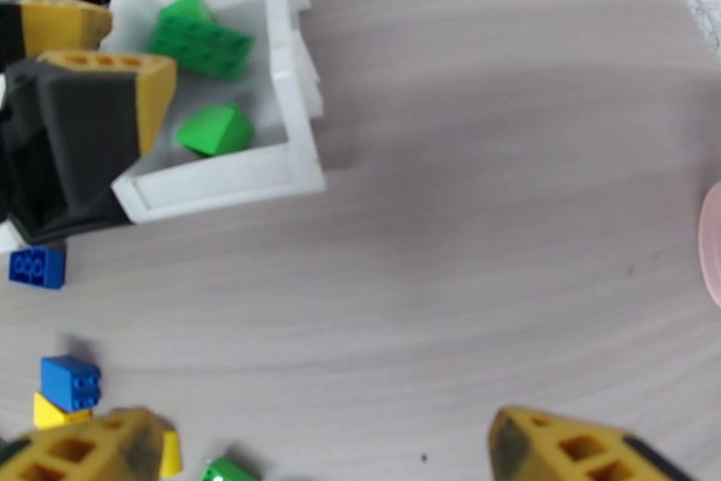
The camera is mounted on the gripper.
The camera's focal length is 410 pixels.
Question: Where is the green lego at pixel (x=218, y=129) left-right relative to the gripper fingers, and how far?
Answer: I'd say 64 mm to the left.

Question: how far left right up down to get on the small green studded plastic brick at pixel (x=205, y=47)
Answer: Slide 79 mm to the left and 86 mm up.

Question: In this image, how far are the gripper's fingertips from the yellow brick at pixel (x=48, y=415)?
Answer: 266 mm away.

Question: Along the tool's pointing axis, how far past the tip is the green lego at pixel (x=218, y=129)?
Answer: 158 mm in the pointing direction.

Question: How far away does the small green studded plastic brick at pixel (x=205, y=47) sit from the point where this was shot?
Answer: The depth is 220 mm.

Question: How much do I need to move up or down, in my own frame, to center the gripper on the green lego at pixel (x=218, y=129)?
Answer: I'd say 39 mm up.

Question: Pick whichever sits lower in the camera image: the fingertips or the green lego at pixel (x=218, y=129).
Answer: The fingertips are lower in the camera image.

